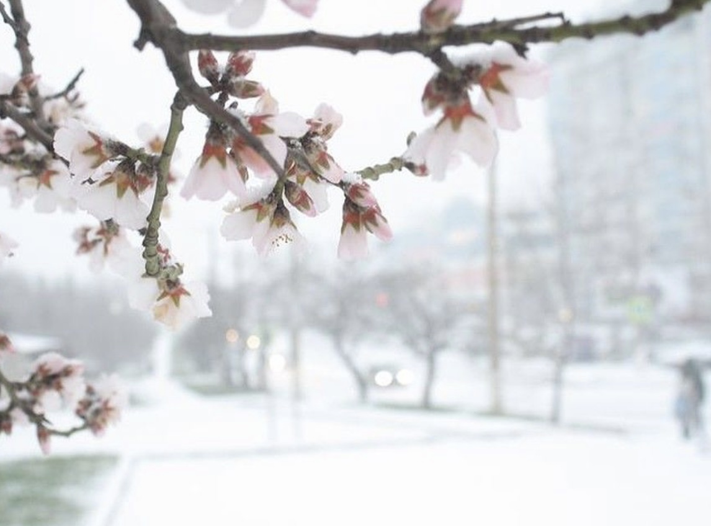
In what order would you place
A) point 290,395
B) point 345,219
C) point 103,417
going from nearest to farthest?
point 345,219, point 103,417, point 290,395

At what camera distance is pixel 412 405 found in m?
17.7

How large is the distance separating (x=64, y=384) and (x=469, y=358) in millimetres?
22657

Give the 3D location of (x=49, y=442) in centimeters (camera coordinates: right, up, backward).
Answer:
(-74, -43, -181)

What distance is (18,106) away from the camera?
1703mm

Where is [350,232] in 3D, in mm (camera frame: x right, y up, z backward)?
(-7, 46, -1116)

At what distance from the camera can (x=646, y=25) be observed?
68cm

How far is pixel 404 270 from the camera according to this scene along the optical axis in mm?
20547

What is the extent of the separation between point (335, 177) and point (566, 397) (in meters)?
18.8

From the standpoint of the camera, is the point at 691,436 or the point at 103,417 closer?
the point at 103,417

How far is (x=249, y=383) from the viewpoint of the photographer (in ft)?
93.2

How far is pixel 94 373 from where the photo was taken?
25141 millimetres

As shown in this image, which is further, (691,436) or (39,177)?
(691,436)

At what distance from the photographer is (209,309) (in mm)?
1190

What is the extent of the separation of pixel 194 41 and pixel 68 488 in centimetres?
777

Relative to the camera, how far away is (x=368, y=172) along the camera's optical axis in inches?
47.3

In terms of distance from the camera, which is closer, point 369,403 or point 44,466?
point 44,466

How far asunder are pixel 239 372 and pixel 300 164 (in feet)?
92.5

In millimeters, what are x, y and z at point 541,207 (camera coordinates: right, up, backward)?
(4042, 1208, -16359)

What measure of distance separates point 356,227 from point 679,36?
153ft

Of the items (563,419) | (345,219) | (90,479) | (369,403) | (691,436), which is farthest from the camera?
(369,403)

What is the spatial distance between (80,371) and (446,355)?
34.9 meters

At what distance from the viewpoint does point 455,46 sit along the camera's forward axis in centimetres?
76
